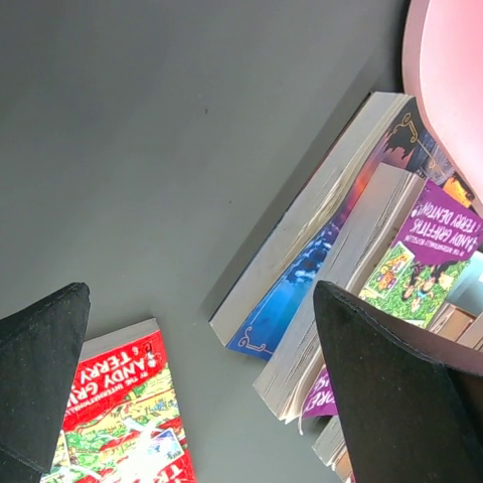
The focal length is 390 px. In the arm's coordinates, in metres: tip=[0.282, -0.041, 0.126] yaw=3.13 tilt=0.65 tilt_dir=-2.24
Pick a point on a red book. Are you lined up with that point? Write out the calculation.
Red book: at (122, 435)
Going straight down, the gripper lands at: (125, 214)
Offset right in the image ≈ -0.018 m
Offset up in the image ≈ -0.166 m
Image right, in the arm's axes = (cos(yaw), sin(yaw)) = (cos(3.13), sin(3.13)) = (-1.000, 0.012)
Image up, in the arm's axes = (-sin(yaw), cos(yaw)) = (-0.012, -1.000)
Move = offset right * image right + offset up * image up = -0.018 * (-1.000, 0.012) + (-0.166) * (-0.012, -1.000) = (0.020, 0.166) m
Target = tip + move = (0.282, -0.041) + (0.020, 0.166) = (0.302, 0.125) m
Distance to move = sqrt(0.020^2 + 0.166^2) = 0.167 m
Lined up (within 0.02 m)? 0.167 >= 0.02, so no
